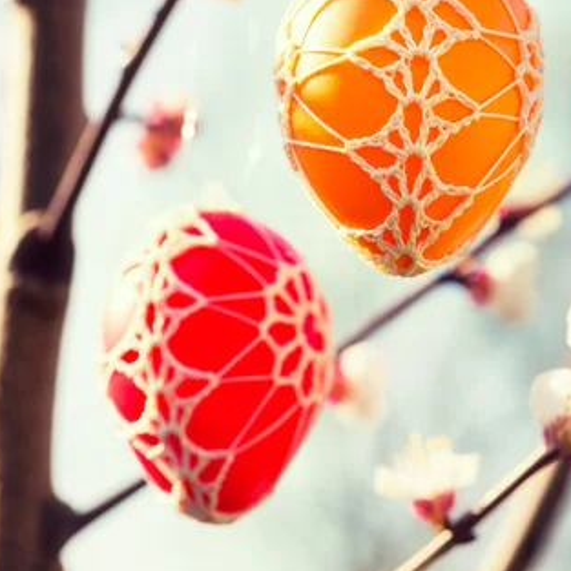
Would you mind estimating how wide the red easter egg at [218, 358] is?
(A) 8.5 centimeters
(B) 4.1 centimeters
B
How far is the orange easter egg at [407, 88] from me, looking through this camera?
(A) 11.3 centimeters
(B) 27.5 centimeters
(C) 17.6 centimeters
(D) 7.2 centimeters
B
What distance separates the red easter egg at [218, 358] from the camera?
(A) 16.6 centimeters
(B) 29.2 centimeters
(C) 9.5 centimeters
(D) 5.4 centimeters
B
